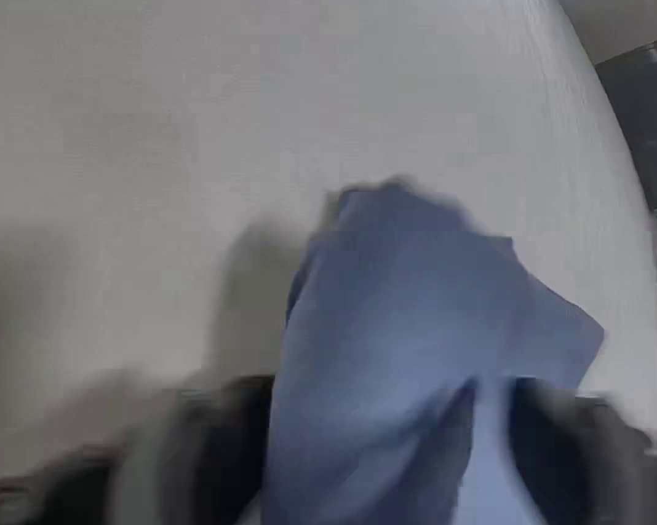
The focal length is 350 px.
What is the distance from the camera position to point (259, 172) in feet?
0.504

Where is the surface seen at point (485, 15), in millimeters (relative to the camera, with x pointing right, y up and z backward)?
(177, 298, -317)

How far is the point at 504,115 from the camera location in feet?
0.932

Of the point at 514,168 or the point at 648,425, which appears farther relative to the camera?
the point at 648,425

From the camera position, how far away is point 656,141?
178.7cm

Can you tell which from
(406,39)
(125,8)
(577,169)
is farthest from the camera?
(577,169)

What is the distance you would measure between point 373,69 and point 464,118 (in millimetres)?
92

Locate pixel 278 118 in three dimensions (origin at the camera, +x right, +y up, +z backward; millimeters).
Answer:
(-26, 69, -161)

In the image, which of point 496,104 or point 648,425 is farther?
point 648,425

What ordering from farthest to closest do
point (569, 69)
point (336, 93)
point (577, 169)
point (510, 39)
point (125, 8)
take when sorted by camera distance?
1. point (569, 69)
2. point (577, 169)
3. point (510, 39)
4. point (336, 93)
5. point (125, 8)

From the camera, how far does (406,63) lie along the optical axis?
8.44 inches

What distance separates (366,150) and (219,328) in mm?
118

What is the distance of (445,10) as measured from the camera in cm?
26.1

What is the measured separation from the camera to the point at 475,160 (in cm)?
24.1

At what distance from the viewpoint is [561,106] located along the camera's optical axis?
0.421 meters

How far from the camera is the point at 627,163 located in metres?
0.837

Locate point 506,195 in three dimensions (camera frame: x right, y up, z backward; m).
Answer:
(0.146, 0.054, -0.258)

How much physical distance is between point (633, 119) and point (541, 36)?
2.477m

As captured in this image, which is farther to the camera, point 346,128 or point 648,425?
point 648,425

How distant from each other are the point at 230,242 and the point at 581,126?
63.5 centimetres

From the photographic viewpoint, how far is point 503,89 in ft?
0.974

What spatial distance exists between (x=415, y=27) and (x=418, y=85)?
0.211 feet

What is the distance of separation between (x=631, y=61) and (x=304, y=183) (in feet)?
9.547
